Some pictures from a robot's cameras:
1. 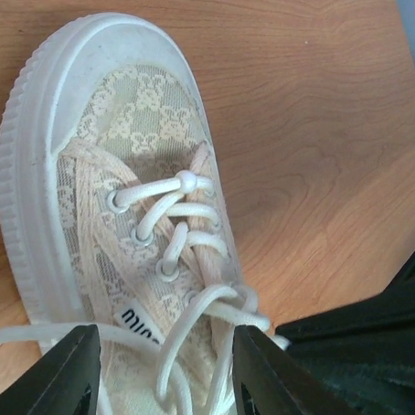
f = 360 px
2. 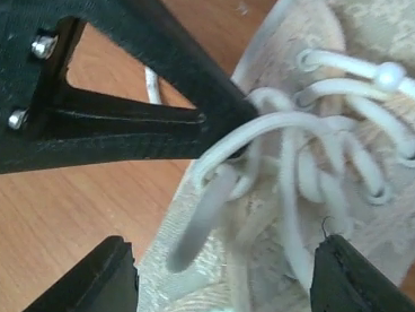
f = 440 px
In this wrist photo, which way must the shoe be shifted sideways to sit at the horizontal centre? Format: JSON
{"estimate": "left"}
